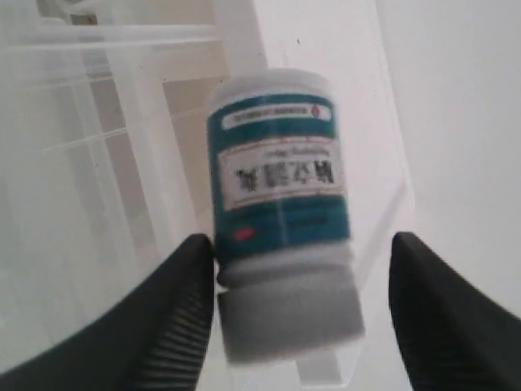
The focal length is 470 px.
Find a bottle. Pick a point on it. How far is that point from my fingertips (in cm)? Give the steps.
Where the fingertips would meet: at (304, 266), depth ≈ 12.0 cm
Bottle: at (280, 223), depth ≈ 10.9 cm
Forward = object depth − fingertip depth = 10.9 − 12.0 = -1.1 cm
Right of the fingertips ≈ -0.5 cm
Down from the fingertips ≈ -1.3 cm
Total distance = √(forward² + right² + down²) = √((-1.1)² + (-0.5)² + (-1.3)²) = 1.8 cm
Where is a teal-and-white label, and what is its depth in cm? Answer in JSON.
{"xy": [278, 169], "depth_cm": 11.1}
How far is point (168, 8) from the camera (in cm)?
20.0
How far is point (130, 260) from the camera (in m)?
0.232
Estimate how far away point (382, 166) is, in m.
0.347
